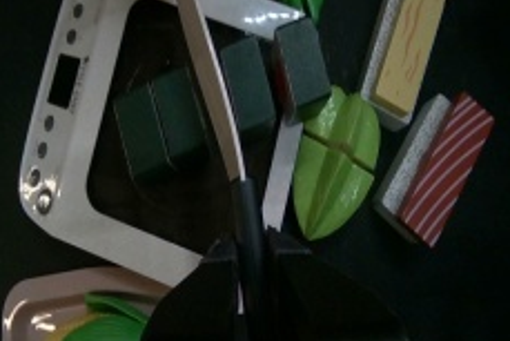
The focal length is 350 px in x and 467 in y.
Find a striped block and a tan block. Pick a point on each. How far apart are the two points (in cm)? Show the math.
Striped block: pixel (450, 152), depth ≈ 24.0 cm
Tan block: pixel (406, 30), depth ≈ 24.8 cm
Gap across the image ≈ 7.1 cm
Depth gap = 24.8 − 24.0 = 0.8 cm
Straight-line distance = √(gap across the image² + depth gap²) = √(7.1² + 0.8²) = 7.1 cm
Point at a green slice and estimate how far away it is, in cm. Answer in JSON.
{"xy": [339, 157], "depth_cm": 23.3}
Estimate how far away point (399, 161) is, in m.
0.251
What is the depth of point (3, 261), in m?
0.262
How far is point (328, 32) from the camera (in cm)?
27.4
